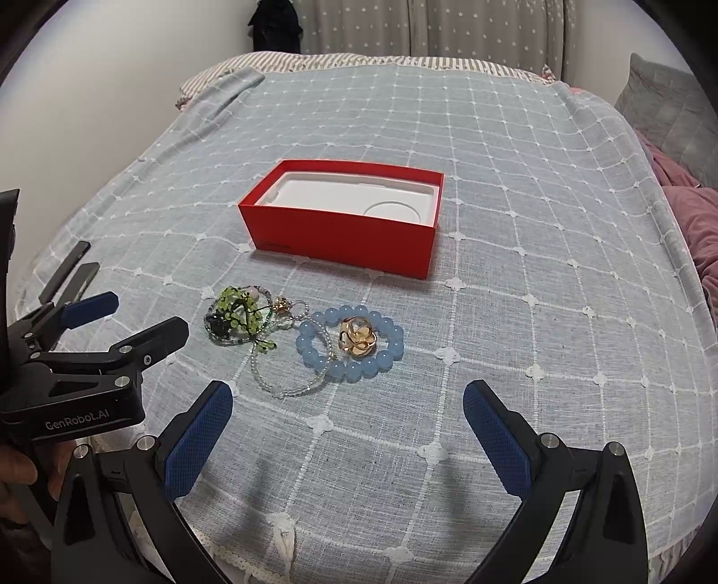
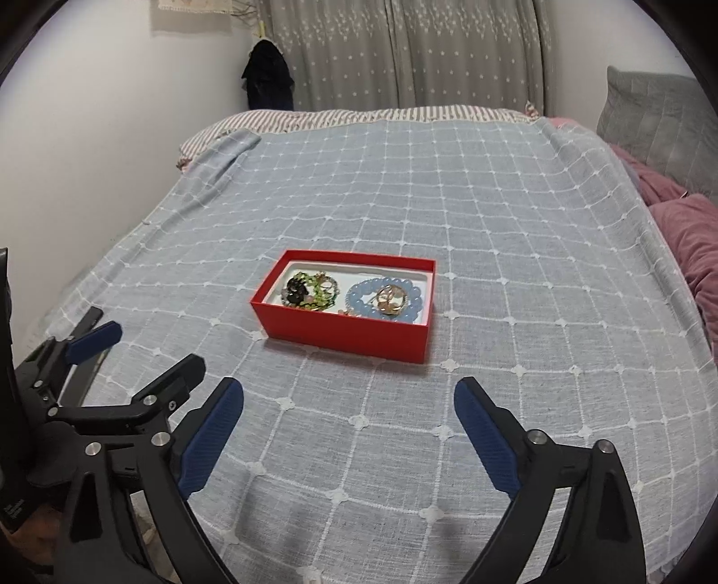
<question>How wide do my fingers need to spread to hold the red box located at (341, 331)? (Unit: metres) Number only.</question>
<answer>0.111</answer>
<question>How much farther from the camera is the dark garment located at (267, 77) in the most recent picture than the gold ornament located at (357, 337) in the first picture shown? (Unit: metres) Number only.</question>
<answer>1.557</answer>
